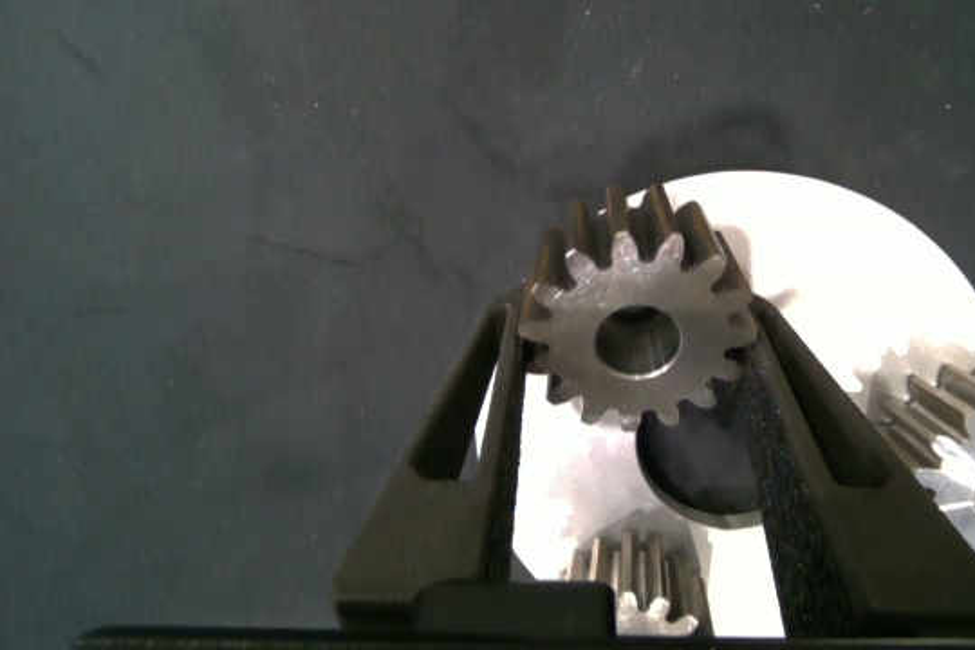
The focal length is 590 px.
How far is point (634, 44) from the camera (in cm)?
14.5
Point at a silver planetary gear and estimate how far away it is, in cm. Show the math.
Location: (627, 358)
Opposite edges: (583, 205), (678, 406)
Size in pixels = sqrt((678 - 583)**2 + (406 - 205)**2) = 222 px
Actual size ~ 4.5 cm
Distance from the camera = focal length * actual size / size in pixels = 590 * 4.5 / 222 = 12.0 cm
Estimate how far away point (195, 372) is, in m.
0.171
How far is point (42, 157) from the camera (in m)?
0.164
